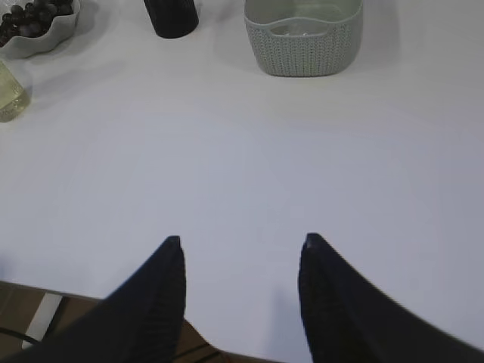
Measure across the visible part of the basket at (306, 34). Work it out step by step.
Real size ≈ 14.9 cm
Opposite edges: (249, 38), (361, 38)
Apparent size = 361 − 249 = 112 px
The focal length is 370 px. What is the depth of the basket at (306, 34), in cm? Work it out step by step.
Distance from the camera = focal length × real size ÷ apparent size = 370 × 14.9 ÷ 112 = 49.2 cm
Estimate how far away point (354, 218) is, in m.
0.382
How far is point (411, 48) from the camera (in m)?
0.526
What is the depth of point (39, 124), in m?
0.541
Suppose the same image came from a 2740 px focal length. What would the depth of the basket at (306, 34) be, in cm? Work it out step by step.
Distance from the camera = focal length × real size ÷ apparent size = 2740 × 14.9 ÷ 112 = 364.5 cm
